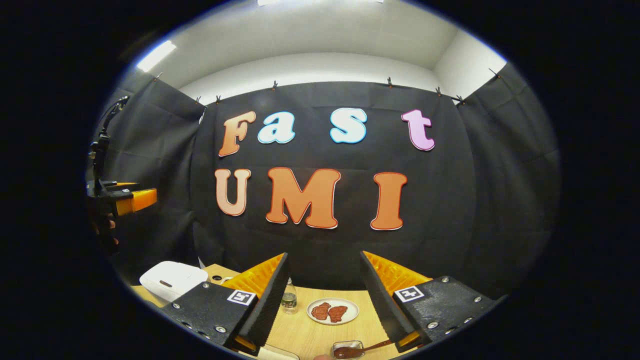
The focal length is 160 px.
**Question:** Can you estimate how far the point at 443,159 is from the point at 254,227?
(A) 1173 mm
(B) 1802 mm
**Answer:** A

**Question:** Tell me whether the point at 244,90 is closer to the camera than the point at 237,211.
(A) No
(B) Yes
**Answer:** A

**Question:** Estimate how far from the lens the point at 443,159 is.
(A) 213 mm
(B) 1334 mm
(C) 393 mm
(D) 724 mm
**Answer:** D

**Question:** Is the point at 256,91 nearer the camera than the point at 254,227, or is it the reverse?
(A) the point at 256,91
(B) the point at 254,227
**Answer:** B

**Question:** how far away is the point at 433,140 from the camera in this shot
(A) 526 mm
(B) 368 mm
(C) 750 mm
**Answer:** C

